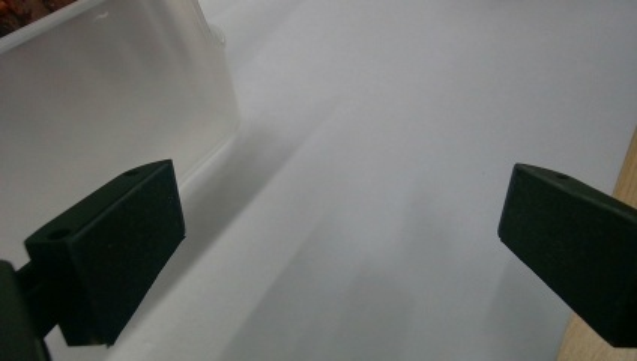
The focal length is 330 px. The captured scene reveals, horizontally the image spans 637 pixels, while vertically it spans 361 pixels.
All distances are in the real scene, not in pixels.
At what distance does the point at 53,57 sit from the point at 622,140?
237mm

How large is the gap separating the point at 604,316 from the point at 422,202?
90 mm

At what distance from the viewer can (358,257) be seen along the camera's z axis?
139 mm

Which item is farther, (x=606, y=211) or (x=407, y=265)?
(x=407, y=265)

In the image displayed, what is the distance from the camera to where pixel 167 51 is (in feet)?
0.411

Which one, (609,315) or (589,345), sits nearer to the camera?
(609,315)

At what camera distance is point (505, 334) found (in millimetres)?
117

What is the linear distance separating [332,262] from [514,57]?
0.571ft

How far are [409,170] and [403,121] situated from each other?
0.113ft

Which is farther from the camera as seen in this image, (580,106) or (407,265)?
(580,106)

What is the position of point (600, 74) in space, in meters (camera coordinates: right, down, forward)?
(0.163, -0.061, 0.187)

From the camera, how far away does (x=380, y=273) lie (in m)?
0.135

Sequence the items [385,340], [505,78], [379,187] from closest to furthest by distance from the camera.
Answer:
[385,340], [379,187], [505,78]

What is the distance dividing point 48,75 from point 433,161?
0.155 m

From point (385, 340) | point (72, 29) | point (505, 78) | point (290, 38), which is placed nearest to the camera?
point (72, 29)

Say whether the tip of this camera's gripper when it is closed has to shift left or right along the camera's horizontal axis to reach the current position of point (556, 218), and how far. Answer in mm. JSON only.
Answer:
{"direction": "right", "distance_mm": 43}

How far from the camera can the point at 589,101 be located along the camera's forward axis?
0.176 metres

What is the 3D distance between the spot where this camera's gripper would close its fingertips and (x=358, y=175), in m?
0.053

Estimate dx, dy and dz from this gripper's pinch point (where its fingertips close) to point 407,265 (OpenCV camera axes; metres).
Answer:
(0.027, 0.033, 0.024)

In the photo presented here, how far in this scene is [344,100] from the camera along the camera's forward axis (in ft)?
0.643

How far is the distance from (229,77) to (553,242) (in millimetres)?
148

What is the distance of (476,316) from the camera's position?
0.398 feet

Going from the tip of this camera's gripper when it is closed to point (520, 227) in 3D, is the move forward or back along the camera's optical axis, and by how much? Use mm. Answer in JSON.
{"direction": "back", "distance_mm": 28}

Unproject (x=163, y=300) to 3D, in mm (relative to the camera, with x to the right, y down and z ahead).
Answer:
(-66, 51, 138)

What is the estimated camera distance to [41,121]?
0.329 feet

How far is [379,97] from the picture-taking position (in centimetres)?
19.5

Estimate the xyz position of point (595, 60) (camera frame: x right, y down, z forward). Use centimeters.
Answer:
(16.6, -7.2, 19.4)
